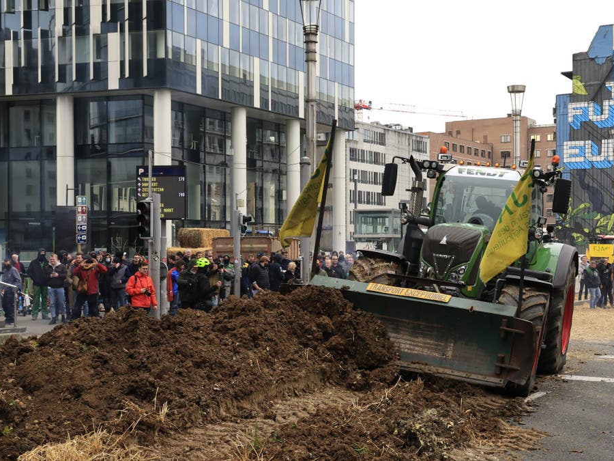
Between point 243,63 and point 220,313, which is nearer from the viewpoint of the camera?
point 220,313

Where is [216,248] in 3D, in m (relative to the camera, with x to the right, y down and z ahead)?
(-3.47, 0.68, 33.35)

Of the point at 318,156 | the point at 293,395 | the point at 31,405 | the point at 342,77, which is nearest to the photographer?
the point at 31,405

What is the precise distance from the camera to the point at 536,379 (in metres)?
11.6

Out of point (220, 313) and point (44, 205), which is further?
point (44, 205)

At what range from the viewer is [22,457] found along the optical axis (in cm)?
638

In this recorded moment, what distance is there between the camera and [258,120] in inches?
2136

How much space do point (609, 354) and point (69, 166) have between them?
36808 mm

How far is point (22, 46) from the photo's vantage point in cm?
4571

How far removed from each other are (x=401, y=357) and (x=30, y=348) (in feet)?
13.7

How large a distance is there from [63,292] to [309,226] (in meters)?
11.0

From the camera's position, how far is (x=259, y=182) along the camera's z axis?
180 ft

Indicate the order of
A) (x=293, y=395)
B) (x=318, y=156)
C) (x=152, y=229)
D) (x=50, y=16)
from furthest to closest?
(x=318, y=156)
(x=50, y=16)
(x=152, y=229)
(x=293, y=395)

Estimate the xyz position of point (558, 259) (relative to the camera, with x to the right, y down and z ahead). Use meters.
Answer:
(3.44, 0.39, 11.90)

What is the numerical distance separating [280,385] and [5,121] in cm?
4363

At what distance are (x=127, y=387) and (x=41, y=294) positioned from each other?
1462 centimetres

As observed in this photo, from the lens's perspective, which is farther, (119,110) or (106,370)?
(119,110)

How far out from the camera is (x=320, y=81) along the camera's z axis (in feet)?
184

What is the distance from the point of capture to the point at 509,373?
9676mm

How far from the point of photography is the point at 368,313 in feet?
34.2

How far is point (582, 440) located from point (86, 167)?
138 feet

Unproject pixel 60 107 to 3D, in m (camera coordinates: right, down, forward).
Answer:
(-13.00, -6.47, 45.83)

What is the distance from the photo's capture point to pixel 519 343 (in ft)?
31.6
